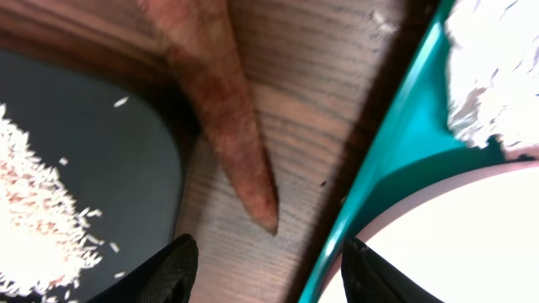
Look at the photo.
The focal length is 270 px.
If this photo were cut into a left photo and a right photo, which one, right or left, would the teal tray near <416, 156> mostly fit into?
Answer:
right
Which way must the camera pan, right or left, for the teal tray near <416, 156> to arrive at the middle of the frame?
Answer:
right
